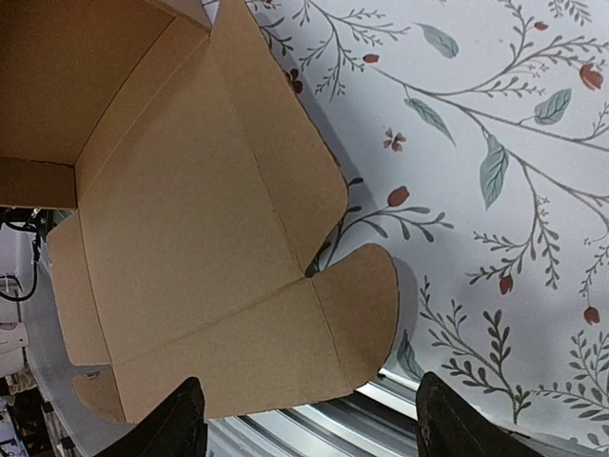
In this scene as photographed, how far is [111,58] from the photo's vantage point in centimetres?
22.6

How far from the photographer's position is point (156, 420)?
0.066 metres

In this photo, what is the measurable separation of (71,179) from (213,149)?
0.818ft

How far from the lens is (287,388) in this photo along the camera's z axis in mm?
154

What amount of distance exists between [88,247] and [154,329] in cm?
14.4

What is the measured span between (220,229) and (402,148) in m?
0.112

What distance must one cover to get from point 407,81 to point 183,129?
0.151 metres

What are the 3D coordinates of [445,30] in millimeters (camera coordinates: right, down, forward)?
(66, -92, 124)

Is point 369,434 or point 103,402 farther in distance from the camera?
point 103,402

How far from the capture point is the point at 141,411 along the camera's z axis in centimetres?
24.3

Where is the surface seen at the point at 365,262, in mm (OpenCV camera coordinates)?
(22, 13, 120)

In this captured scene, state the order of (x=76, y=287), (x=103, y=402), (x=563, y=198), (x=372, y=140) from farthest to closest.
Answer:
(x=76, y=287) > (x=103, y=402) > (x=372, y=140) > (x=563, y=198)

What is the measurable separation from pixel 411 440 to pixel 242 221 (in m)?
0.150

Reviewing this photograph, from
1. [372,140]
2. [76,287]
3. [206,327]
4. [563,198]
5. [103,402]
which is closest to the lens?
[563,198]

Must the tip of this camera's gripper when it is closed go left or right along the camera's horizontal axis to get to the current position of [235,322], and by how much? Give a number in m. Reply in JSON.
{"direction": "left", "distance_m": 0.042}

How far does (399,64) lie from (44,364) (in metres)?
0.757

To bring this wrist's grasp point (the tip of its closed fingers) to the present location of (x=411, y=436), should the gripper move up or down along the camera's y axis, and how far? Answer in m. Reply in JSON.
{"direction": "down", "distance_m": 0.055}

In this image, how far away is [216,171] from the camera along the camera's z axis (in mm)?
189

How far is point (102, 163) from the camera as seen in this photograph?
27.5 cm

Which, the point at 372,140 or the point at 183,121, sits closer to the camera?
the point at 372,140

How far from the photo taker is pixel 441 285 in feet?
0.428

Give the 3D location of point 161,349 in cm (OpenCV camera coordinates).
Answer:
(-11.1, 9.5, 22.1)

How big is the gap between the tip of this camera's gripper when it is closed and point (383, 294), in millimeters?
44

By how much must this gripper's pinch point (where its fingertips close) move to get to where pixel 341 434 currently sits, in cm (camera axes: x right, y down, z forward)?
(1.8, 6.2, 6.0)

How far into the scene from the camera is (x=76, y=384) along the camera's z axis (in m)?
0.242

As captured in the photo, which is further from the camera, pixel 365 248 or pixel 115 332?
pixel 115 332

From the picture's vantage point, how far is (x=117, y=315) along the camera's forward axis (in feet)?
0.842
